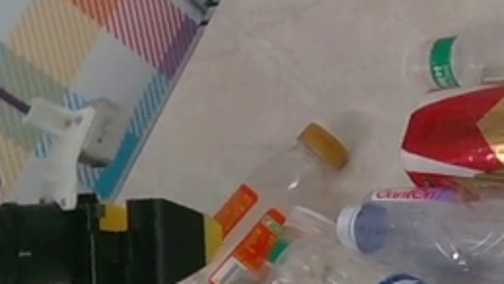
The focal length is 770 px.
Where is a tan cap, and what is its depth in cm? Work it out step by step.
Pixel: (314, 139)
Edge pixels: (304, 128), (347, 162)
Apparent size = √((347 - 304)² + (162 - 128)²) = 55 px
Physical size ≈ 4.3 cm
Depth = focal length · physical size / apparent size = 770 · 4.3 / 55 = 60.2 cm
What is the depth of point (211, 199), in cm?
72.1
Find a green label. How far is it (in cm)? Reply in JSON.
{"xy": [442, 51], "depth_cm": 54.0}
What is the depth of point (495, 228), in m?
0.43
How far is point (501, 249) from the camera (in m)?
0.43
